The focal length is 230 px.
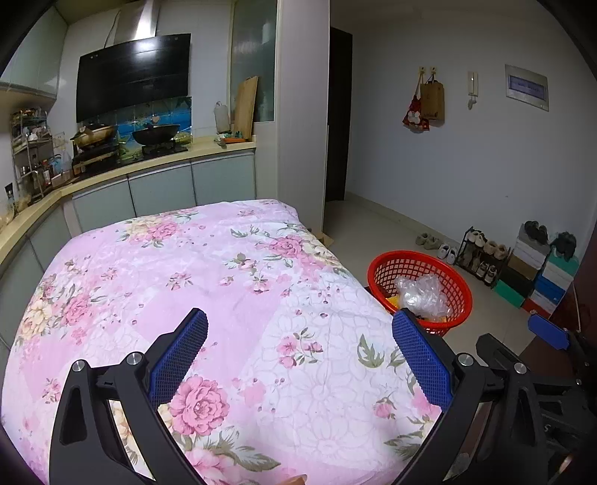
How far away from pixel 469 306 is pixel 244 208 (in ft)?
1.787

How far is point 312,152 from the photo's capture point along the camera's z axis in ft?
3.810

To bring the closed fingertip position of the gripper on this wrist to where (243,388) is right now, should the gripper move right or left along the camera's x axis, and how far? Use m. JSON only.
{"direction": "left", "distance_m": 0.053}

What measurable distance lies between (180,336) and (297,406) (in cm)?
15.5

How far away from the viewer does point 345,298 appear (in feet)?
0.989

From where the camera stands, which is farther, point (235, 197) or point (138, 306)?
point (235, 197)

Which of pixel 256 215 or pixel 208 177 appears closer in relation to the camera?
pixel 256 215

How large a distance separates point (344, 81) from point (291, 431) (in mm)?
2646

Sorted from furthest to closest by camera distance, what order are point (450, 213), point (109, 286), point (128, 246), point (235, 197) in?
1. point (450, 213)
2. point (235, 197)
3. point (128, 246)
4. point (109, 286)

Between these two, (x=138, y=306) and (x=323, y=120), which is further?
(x=323, y=120)

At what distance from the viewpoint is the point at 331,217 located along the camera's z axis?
7.175ft

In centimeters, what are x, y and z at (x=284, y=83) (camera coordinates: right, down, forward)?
(-6.5, -77.9, 88.8)

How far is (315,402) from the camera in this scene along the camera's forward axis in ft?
0.593

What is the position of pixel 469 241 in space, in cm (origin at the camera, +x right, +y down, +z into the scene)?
(128.2, -4.7, 137.0)

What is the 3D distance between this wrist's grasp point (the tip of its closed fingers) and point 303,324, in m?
0.144

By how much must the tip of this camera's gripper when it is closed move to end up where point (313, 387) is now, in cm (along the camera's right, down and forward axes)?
(1.6, 10.1, 6.5)

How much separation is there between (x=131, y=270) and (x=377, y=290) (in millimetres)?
426

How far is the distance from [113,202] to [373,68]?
8.044 ft

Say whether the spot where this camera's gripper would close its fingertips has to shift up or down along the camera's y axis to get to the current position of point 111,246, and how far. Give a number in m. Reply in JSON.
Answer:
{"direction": "up", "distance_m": 0.039}

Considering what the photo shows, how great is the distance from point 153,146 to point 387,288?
1.445 metres

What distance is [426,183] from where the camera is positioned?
1.783 metres

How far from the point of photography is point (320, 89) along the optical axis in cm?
99.5

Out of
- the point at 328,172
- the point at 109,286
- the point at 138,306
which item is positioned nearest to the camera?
the point at 138,306

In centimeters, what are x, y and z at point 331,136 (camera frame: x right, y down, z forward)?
(35.2, -116.1, 219.4)

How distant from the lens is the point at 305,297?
1.001 feet

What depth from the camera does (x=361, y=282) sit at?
1370 mm

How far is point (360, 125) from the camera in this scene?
2132 mm
